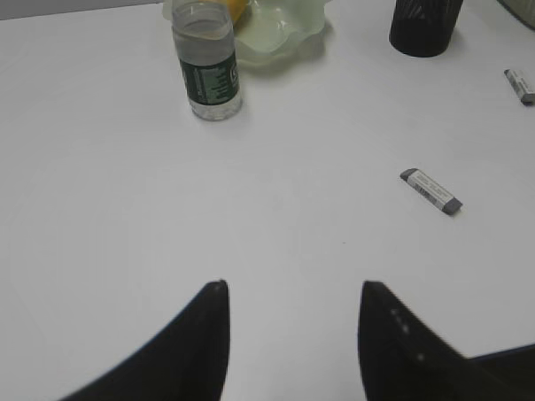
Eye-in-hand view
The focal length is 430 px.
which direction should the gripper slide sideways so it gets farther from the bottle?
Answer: Right
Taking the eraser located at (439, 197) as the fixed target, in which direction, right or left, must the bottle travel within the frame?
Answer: Right
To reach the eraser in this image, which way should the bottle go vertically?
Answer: Down
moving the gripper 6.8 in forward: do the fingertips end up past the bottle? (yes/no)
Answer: No
